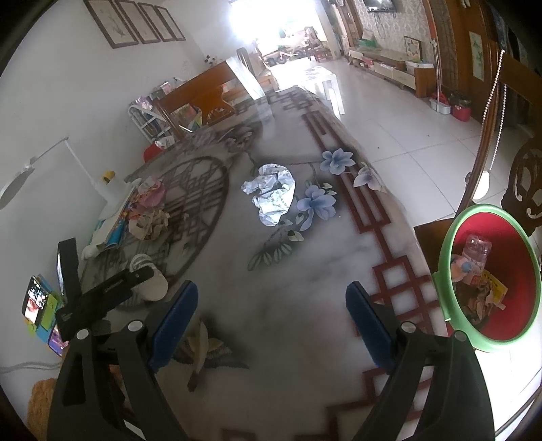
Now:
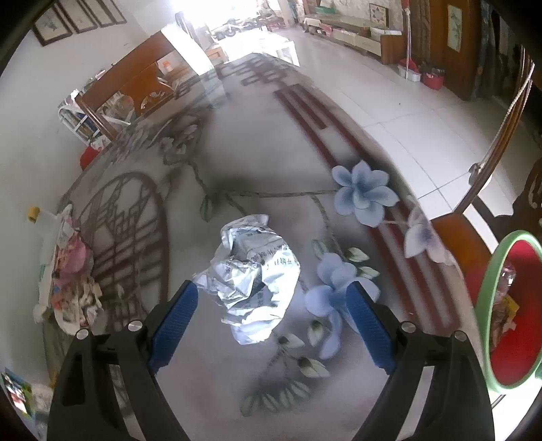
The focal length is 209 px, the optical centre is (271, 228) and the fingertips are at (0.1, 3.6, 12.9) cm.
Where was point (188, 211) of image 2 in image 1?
[242, 173]
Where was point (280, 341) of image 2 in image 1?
[281, 223]
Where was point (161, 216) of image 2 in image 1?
[225, 176]
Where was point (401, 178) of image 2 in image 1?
[360, 154]
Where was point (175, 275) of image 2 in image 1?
[229, 201]
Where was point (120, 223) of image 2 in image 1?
[192, 183]
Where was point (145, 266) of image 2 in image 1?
[209, 200]
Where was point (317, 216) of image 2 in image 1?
[310, 171]
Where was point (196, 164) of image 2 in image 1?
[250, 152]
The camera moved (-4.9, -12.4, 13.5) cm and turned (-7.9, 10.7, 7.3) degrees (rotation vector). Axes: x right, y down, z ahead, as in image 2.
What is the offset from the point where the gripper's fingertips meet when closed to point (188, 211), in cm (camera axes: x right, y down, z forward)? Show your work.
Same point in image 1: (242, 173)
Lens distortion: small
Corrected for the turn = (242, 173) rotated by (7.9, -10.7, -7.3) degrees = (189, 144)
Shift in y = 144 - 211 = -67 px
Pixels from centre = 144 - 228 = -84 px
Depth = (focal length · move down - pixels from centre · move ahead) / shift = (209 · (-12.4) - (-84) · 13.5) / (-67) = (-2591.6 - (-1134)) / (-67) = -1457.6 / (-67) = 21.8 cm
Right of the camera ≈ -9.2 cm
Down from the camera ≈ -1.9 cm
From the fingertips = (right, down, depth) - fingertips = (-9.2, -1.9, 21.8) - (0.1, 3.6, 12.9) = (-9.3, -5.5, 8.9) cm
If I closed now, would that point be between the fingertips? no
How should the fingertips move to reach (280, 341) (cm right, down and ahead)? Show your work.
Same point in image 1: (281, 223)
Lens distortion: too large to triangulate
Depth by eye ≈ 13.5 cm
Right of the camera ≈ 0.7 cm
Down from the camera ≈ 8.2 cm
From the fingertips = (right, down, depth) - fingertips = (0.7, 8.2, 13.5) - (0.1, 3.6, 12.9) = (0.6, 4.6, 0.6) cm
If I closed now, would that point be between the fingertips? no
